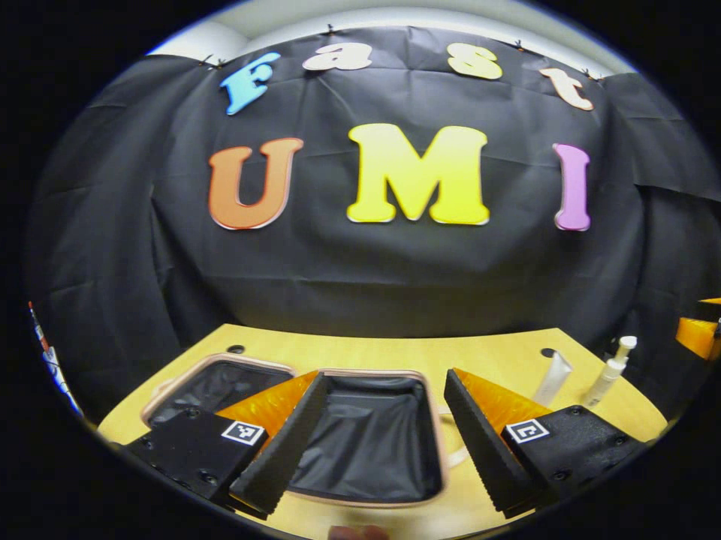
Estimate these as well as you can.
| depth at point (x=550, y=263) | 19in |
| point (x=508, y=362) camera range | 17in |
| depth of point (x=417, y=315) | 22in |
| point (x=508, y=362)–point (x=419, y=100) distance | 30in |
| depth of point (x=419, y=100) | 17in |
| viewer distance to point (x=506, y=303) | 21in |
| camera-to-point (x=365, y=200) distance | 20in |
